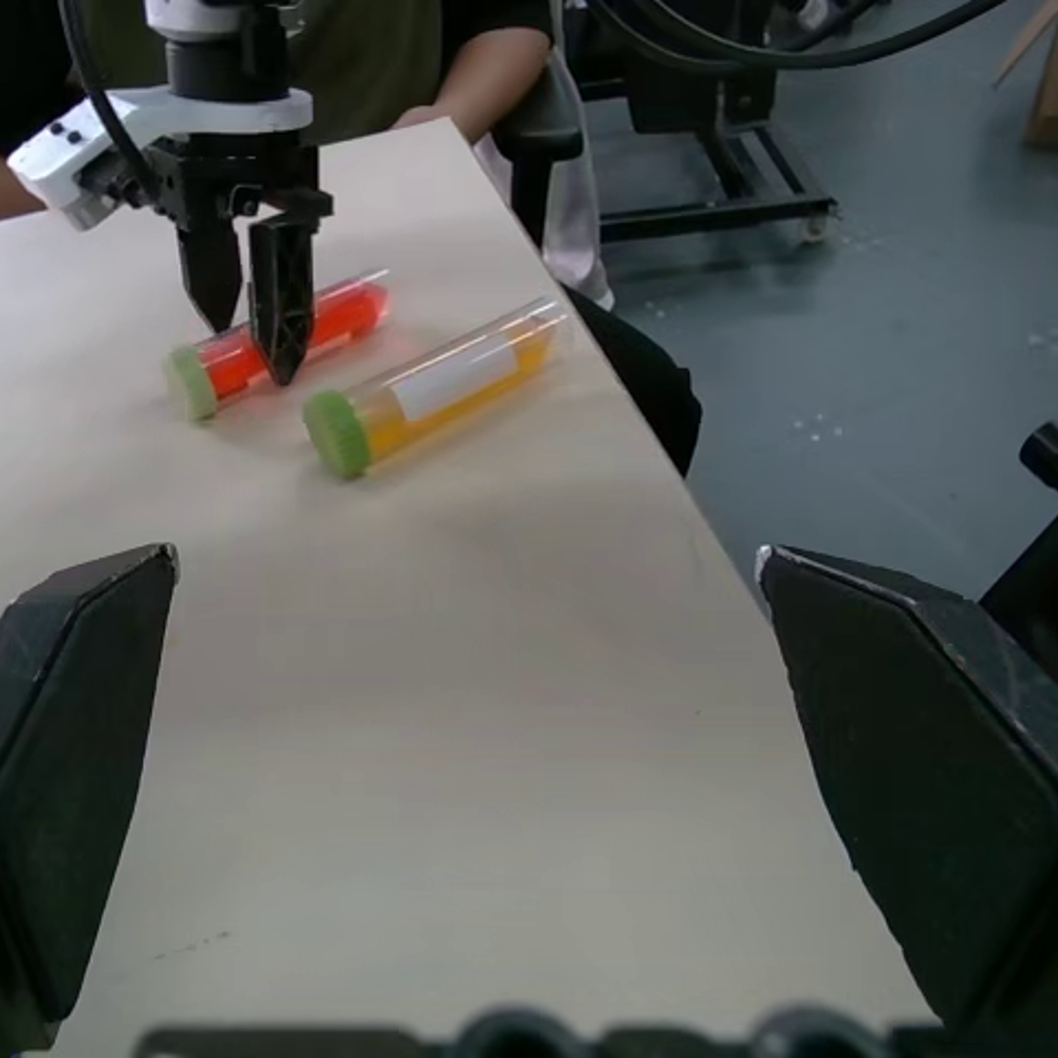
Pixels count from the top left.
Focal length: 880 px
The true width of the test tube located at [362, 424] is 3.0 centimeters.
